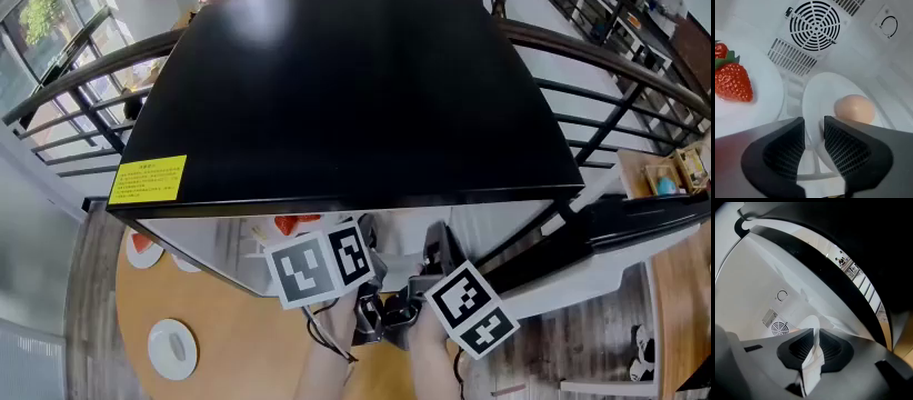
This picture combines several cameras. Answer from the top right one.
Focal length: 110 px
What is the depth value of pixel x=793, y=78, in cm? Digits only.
21.8
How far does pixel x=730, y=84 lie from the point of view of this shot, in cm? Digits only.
7.0
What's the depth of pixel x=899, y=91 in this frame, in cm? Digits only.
17.2
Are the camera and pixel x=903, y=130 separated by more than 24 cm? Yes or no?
no
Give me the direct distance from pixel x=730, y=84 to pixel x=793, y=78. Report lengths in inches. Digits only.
6.0
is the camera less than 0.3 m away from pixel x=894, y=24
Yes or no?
yes
